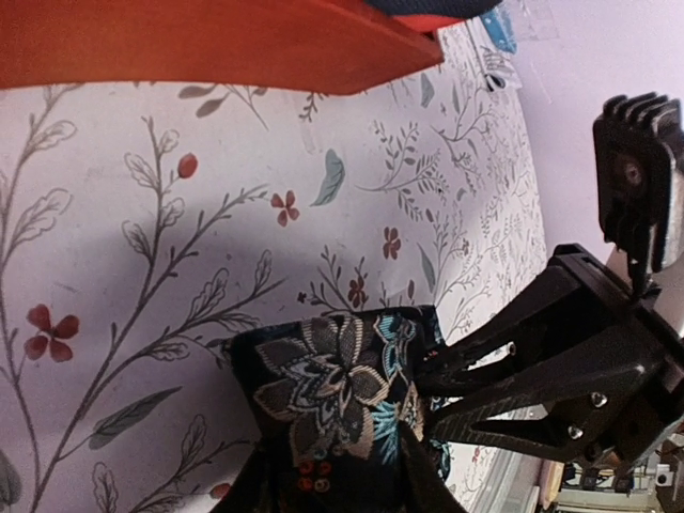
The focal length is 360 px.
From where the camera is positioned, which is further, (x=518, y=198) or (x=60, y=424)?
(x=518, y=198)

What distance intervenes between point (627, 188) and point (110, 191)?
0.152 metres

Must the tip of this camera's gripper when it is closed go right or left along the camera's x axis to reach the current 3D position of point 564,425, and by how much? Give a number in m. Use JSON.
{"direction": "right", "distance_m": 0.095}

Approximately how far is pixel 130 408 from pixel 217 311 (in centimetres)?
3.7

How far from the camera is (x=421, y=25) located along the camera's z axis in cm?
9.9

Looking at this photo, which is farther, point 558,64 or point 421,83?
point 558,64

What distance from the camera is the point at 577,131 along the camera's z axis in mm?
556

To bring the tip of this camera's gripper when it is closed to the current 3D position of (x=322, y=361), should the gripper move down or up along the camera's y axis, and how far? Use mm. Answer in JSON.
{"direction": "up", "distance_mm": 26}

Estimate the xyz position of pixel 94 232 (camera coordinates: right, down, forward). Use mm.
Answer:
(-59, -5, 74)

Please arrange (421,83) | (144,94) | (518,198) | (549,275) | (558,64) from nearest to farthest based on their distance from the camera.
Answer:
(144,94) < (549,275) < (421,83) < (518,198) < (558,64)

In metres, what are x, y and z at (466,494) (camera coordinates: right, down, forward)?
(0.112, 0.213, 0.258)

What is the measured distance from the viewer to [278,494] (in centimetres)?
6.1

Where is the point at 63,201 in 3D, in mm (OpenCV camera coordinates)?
(-64, -12, 68)

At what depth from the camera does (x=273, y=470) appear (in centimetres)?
6.7

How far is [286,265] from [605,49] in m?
0.712

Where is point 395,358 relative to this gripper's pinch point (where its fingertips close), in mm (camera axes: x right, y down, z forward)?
(15, -23, 1)

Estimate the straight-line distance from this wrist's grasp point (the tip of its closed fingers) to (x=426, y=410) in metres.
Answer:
0.040

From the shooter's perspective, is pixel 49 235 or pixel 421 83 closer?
pixel 49 235

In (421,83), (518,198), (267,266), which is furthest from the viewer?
(518,198)

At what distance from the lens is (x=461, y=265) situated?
0.810 ft

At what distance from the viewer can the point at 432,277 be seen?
0.681 ft

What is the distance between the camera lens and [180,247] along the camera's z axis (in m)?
0.092

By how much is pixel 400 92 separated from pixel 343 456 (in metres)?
0.189

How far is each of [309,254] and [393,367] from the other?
2.16 inches

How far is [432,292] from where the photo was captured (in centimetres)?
20.6

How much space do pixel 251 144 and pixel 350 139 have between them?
0.180 ft

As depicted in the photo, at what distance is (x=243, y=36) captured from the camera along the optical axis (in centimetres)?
7.6
